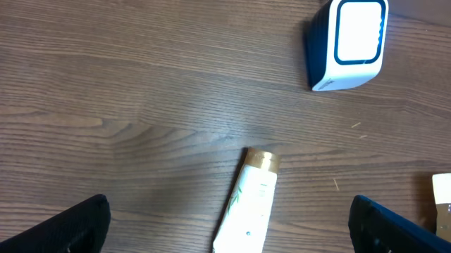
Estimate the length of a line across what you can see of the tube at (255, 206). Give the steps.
True span: about 5.7 cm
Edges: (229, 199), (270, 210)
Apparent span = sqrt((270 - 229)^2 + (210 - 199)^2) = 42 px
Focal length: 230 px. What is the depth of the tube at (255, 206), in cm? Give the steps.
Distance from the camera = focal length * true span / apparent span = 230 * 5.7 / 42 = 31.2 cm
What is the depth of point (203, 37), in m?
0.354
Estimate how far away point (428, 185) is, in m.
0.394
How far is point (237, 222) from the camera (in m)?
0.299
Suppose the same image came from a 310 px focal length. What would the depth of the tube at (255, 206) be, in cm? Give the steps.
Distance from the camera = focal length * true span / apparent span = 310 * 5.7 / 42 = 42.1 cm
